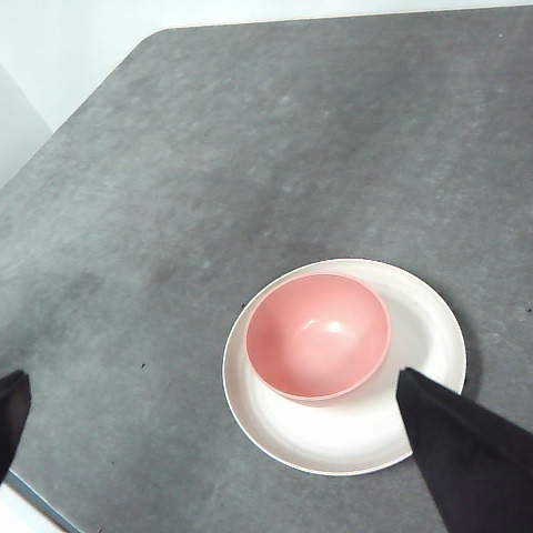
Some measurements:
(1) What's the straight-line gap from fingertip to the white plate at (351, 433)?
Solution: 32.3 centimeters
